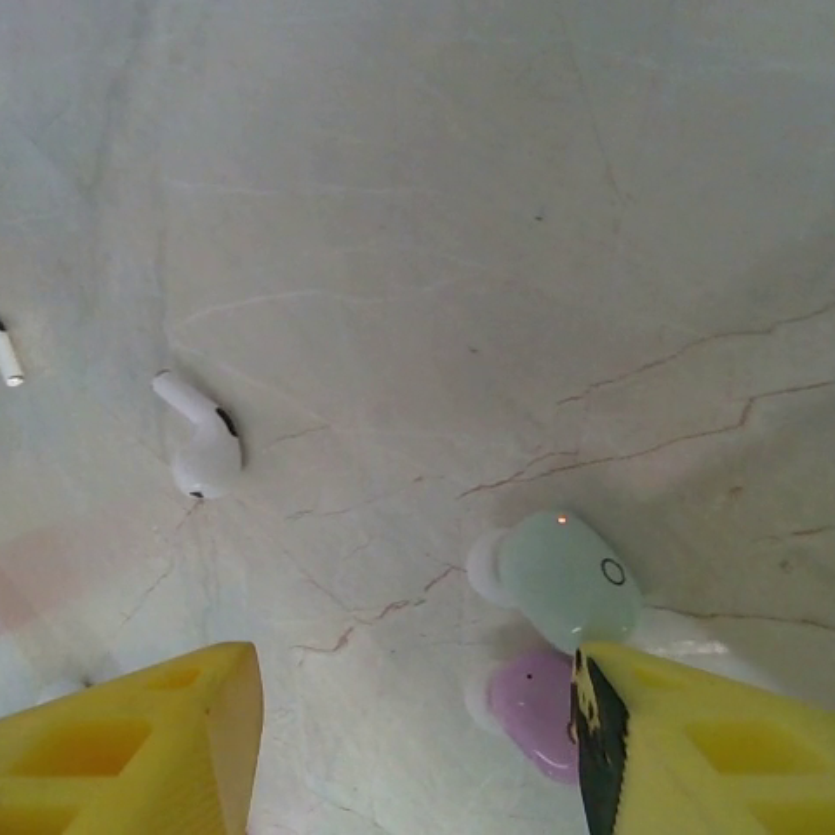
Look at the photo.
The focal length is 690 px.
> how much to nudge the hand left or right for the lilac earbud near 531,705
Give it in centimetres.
Should be 1.8cm right.
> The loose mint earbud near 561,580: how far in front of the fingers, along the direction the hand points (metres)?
0.010m along the approach axis.
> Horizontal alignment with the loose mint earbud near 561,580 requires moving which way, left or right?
Right for the loose mint earbud near 561,580.
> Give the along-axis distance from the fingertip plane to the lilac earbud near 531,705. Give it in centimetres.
Around 0.7cm forward.
